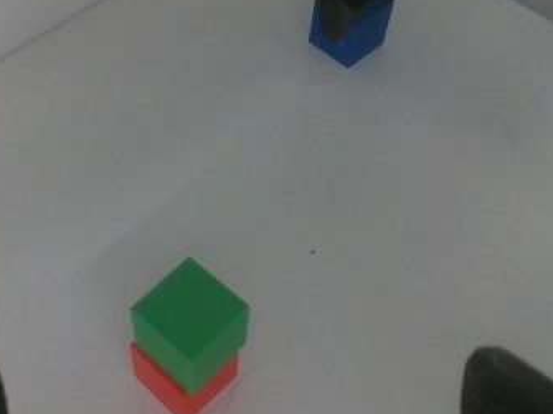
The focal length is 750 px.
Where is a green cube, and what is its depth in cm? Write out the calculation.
Pixel: (189, 315)
Opposite edges: (154, 360), (227, 287)
Apparent span = sqrt((227 - 154)**2 + (360 - 287)**2) = 103 px
Real span ~ 6.3 cm
Depth = focal length * real span / apparent span = 750 * 6.3 / 103 = 45.9 cm
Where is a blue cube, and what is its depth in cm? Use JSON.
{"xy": [365, 37], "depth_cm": 69.1}
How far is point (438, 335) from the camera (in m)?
0.551
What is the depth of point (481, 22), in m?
0.758
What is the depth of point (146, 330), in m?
0.444
